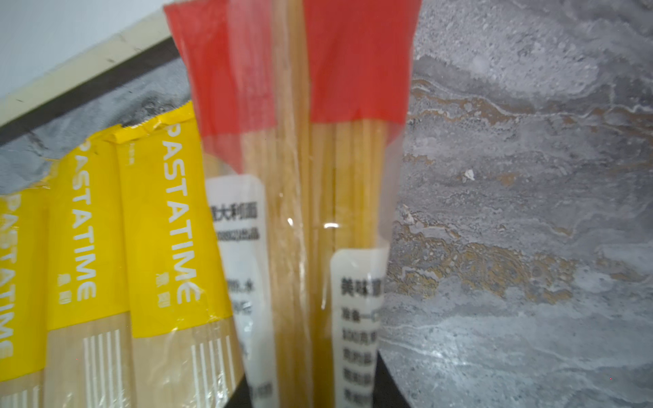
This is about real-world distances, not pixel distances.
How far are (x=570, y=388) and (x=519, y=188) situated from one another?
10.7 cm

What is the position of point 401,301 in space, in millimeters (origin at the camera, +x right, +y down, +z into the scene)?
(58, 62, 151)

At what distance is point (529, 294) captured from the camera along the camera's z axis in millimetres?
135

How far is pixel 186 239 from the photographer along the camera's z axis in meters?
0.168

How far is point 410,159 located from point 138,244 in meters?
0.212

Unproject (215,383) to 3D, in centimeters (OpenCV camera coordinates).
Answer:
(-6.6, 11.5, 15.4)

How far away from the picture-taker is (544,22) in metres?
0.152

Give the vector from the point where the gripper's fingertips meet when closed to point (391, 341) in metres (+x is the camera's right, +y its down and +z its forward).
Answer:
(0.051, 0.035, 0.054)

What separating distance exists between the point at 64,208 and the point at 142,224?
0.083m

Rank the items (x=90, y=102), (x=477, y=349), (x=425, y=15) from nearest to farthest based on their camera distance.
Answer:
(x=477, y=349)
(x=425, y=15)
(x=90, y=102)

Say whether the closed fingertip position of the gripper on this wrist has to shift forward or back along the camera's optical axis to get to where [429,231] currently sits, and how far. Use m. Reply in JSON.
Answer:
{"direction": "forward", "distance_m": 0.057}

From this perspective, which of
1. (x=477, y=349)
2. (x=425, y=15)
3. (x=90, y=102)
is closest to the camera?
(x=477, y=349)

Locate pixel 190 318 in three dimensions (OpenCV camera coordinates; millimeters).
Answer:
(-86, 77, 160)

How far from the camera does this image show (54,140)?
0.821 ft

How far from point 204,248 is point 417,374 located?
0.163m

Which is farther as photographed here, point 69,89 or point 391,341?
point 69,89

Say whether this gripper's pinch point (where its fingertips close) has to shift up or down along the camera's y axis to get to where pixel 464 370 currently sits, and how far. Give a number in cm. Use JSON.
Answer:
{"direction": "down", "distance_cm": 4.6}

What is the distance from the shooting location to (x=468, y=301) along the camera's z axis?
14.2 cm

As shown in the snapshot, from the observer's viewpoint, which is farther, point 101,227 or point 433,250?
point 101,227

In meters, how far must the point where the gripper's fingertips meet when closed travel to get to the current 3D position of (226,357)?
0.101

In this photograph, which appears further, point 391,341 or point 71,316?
point 71,316

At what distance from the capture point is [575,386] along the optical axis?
12.8 centimetres

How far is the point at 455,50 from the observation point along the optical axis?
16.4cm

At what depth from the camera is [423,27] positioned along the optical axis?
17.2cm

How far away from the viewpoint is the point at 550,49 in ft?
0.489

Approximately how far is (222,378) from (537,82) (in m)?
0.278

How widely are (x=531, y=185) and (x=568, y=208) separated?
0.072 ft
